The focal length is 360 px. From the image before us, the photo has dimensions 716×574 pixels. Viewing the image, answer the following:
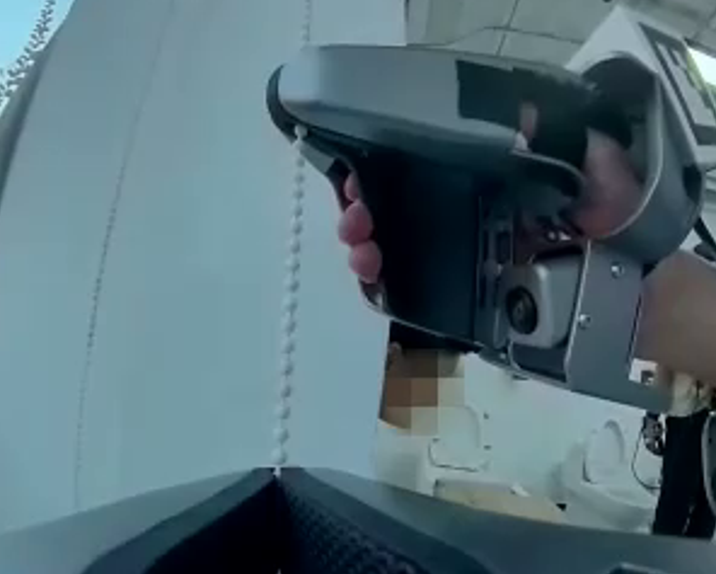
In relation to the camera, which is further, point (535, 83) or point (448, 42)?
point (448, 42)

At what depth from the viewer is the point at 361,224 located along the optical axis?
144 mm

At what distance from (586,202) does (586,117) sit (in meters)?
0.03

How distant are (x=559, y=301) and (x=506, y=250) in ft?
0.12

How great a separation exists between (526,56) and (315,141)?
101.76 inches

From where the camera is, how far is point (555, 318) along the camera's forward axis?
11.9cm

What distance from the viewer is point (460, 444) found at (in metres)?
2.12

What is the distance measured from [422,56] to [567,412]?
286.2cm

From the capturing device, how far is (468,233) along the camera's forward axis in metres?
0.15

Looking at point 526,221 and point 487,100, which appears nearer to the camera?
point 487,100

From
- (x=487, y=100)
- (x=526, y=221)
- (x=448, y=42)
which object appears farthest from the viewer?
(x=448, y=42)

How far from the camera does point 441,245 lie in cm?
15.1

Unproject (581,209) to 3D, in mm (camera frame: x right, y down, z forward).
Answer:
(79, -27, 124)

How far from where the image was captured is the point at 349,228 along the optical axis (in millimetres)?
145

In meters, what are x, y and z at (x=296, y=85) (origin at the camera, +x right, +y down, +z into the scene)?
(-0.017, -0.063, 0.106)

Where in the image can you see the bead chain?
(291,306)

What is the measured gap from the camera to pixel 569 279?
118mm

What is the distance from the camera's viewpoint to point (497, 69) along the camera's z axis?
0.348 feet
